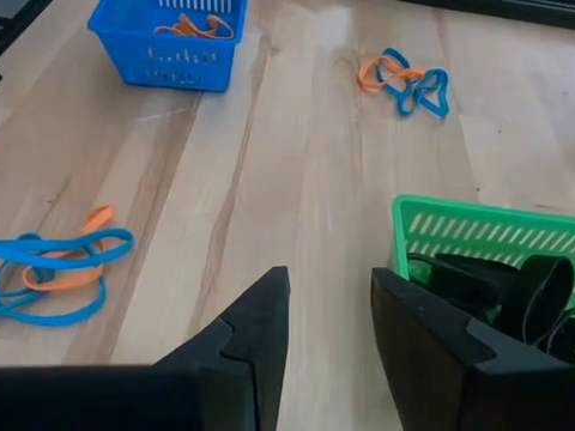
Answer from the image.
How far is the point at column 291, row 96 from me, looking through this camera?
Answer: Around 13.8 inches
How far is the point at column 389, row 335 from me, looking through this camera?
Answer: Around 3.4 inches
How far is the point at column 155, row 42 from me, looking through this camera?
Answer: Around 11.6 inches
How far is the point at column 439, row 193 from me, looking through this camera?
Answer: Around 11.8 inches
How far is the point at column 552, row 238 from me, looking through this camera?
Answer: Around 9.1 inches
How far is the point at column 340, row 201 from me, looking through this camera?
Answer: Around 11.3 inches
